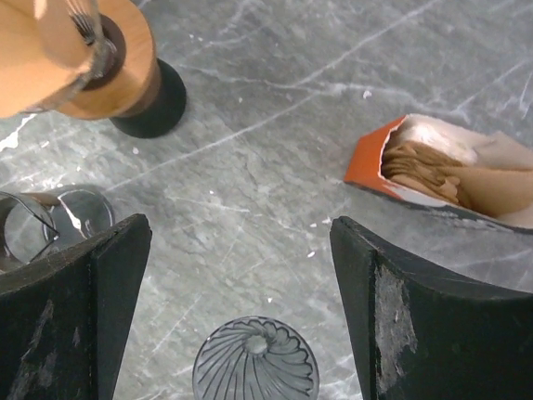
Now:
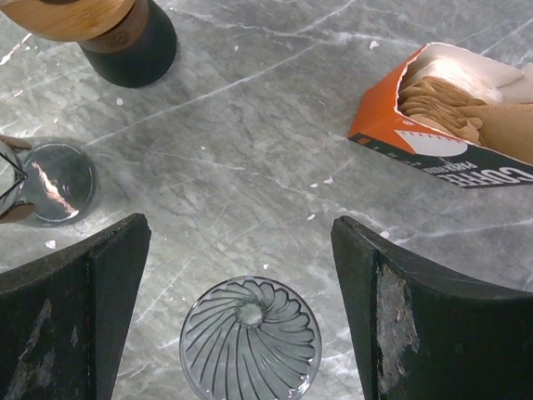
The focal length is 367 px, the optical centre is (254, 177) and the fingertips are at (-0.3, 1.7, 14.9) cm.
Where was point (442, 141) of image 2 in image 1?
[423, 197]
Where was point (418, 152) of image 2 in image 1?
[405, 199]
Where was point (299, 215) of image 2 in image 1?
[300, 253]
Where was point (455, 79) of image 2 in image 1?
[433, 142]
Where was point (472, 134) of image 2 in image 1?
[450, 190]
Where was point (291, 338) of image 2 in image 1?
[292, 369]
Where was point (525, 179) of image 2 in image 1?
[501, 229]
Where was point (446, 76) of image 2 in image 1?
[425, 140]
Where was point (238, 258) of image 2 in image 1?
[244, 292]
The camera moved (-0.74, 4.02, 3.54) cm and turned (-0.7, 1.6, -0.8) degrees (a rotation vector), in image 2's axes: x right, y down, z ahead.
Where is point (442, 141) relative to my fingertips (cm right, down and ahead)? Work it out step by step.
Same point in image 1: (423, 197)
Lens distortion: small
Corrected for the turn = (423, 197) rotated by (0.7, -1.6, 0.8) degrees = (410, 195)
Parallax in y = 195 - 141 = 54 px
Pixels from centre = 195 - 177 = 18 px
Depth = (focal length * move down - pixels from centre * move ahead) / parallax = (367 * 4.02 - 18 * 3.54) / 54 = (1475.34 - 63.72) / 54 = 1411.62 / 54 = 26.1 cm
Right of the camera ~ 13.6 cm
Down from the camera ~ -2.6 cm
Offset = (right, down, depth) - fingertips = (13.6, -2.6, 26.1) - (-0.3, 1.7, 14.9) = (13.9, -4.3, 11.2) cm
Would closing now pinch that exact spot? no
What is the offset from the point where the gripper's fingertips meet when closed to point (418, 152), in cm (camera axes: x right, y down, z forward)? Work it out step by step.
Same point in image 1: (405, 199)
Lens distortion: small
Corrected for the turn = (405, 199) rotated by (0.7, -1.6, 0.8) degrees = (393, 196)
Parallax in y = 196 - 152 = 44 px
Pixels from centre = 196 - 177 = 19 px
Depth = (focal length * move down - pixels from centre * move ahead) / parallax = (367 * 4.02 - 19 * 3.54) / 44 = (1475.34 - 67.26) / 44 = 1408.08 / 44 = 32.0 cm
Right of the camera ~ 14.5 cm
Down from the camera ~ -2.2 cm
Offset = (right, down, depth) - fingertips = (14.5, -2.2, 32.0) - (-0.3, 1.7, 14.9) = (14.8, -3.9, 17.1) cm
Would closing now pinch that exact spot? no
